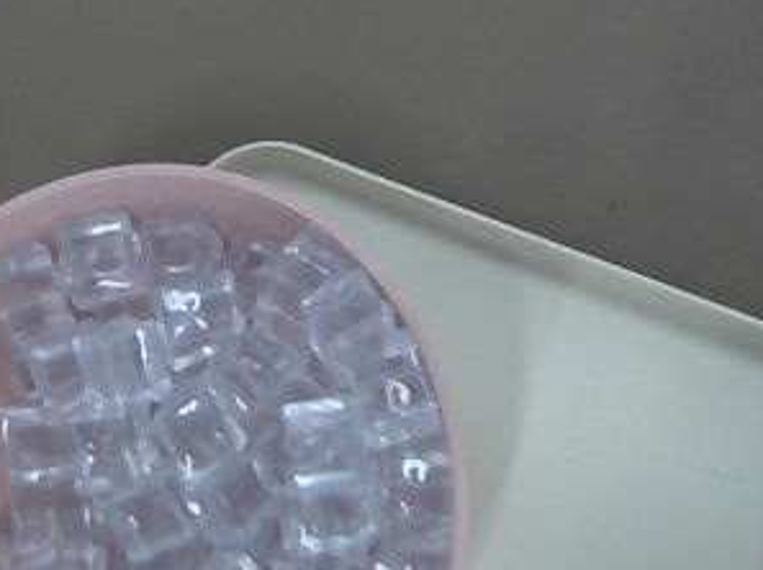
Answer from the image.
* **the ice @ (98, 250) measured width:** 27mm
